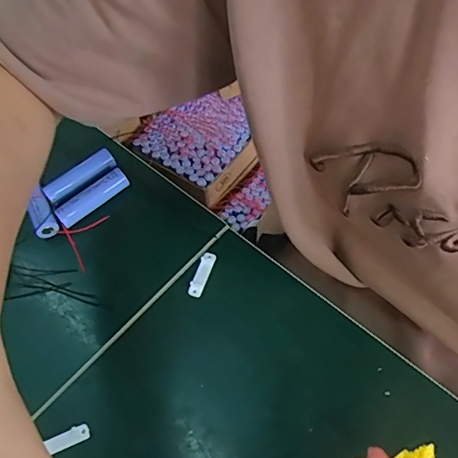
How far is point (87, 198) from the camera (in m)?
0.399
